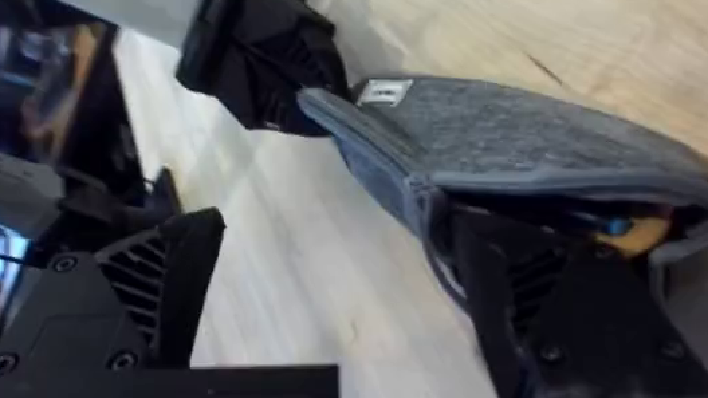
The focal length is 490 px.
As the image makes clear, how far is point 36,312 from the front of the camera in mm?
120

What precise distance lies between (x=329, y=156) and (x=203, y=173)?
231 millimetres

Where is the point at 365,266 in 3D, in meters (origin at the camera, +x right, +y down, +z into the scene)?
(0.008, 0.048, 0.354)

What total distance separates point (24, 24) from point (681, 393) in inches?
16.29

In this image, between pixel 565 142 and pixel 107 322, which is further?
pixel 565 142

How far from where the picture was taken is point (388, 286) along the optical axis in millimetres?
335

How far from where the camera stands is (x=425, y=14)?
339mm

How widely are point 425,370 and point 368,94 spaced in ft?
0.570

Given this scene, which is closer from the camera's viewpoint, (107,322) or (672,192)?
(107,322)

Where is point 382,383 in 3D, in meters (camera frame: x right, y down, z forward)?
(0.019, 0.122, 0.328)

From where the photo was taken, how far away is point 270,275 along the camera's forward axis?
441 mm

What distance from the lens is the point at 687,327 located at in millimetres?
211

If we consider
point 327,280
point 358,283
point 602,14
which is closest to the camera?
point 602,14

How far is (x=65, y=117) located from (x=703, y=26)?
1.562 m

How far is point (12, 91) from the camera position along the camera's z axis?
7.600 ft

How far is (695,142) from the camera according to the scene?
0.216 meters

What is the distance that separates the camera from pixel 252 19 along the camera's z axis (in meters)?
0.322

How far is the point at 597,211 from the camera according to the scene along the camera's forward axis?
211 mm

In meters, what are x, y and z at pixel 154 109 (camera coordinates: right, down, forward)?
(-0.300, -0.135, 0.721)

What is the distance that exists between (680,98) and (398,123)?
12.8 cm

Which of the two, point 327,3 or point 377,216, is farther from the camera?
point 327,3

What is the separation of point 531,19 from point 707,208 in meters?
0.139

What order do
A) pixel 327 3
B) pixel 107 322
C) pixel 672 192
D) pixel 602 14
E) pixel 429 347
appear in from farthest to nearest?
pixel 327 3, pixel 429 347, pixel 602 14, pixel 672 192, pixel 107 322
